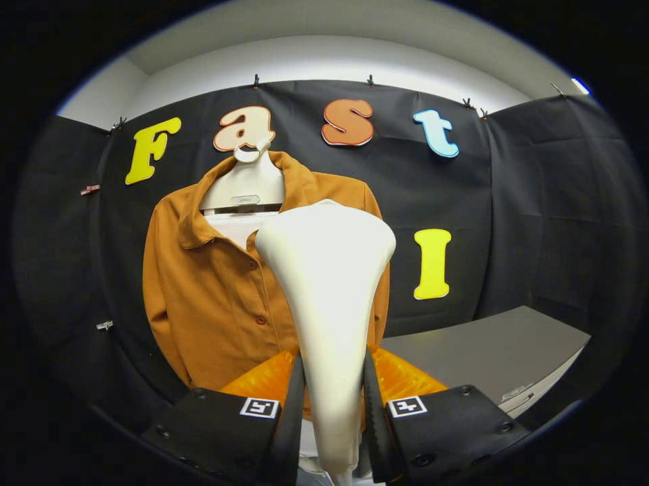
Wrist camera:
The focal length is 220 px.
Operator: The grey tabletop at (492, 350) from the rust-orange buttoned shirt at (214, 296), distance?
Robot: 53.5 centimeters
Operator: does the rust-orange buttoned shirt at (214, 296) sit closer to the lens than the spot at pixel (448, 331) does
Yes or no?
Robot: yes
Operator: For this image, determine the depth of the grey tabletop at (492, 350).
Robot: 30.0 centimeters
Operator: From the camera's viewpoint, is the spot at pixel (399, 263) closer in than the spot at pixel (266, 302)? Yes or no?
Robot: no
